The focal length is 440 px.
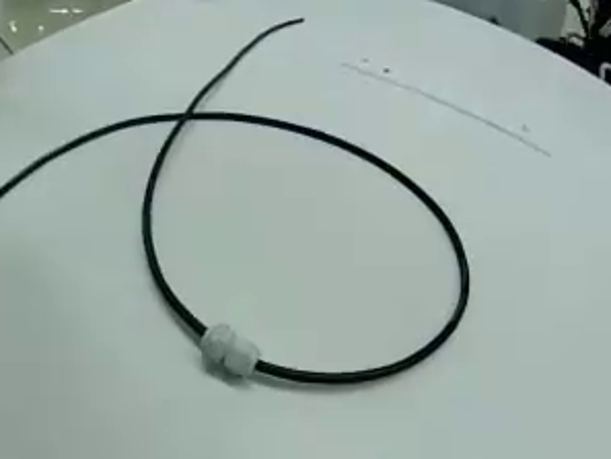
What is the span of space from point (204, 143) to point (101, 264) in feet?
0.516

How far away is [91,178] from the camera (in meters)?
0.329

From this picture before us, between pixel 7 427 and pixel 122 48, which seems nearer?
pixel 7 427

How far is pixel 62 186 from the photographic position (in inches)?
12.53

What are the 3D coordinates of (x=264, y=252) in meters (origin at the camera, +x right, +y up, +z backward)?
(-0.028, -0.015, -0.294)

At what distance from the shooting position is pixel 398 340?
259 millimetres

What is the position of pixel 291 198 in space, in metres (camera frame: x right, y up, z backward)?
(-0.011, 0.024, -0.336)

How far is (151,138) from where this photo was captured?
376 mm

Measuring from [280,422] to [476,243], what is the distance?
0.213m

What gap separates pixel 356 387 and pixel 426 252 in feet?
0.414

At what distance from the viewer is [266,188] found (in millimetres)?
342

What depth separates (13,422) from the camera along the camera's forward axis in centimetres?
17.9

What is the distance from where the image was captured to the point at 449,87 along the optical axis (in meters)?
0.544

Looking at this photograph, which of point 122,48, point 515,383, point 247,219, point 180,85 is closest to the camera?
point 515,383

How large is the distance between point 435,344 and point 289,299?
0.318ft

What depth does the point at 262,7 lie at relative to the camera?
70.7 cm

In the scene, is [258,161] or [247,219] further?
[258,161]
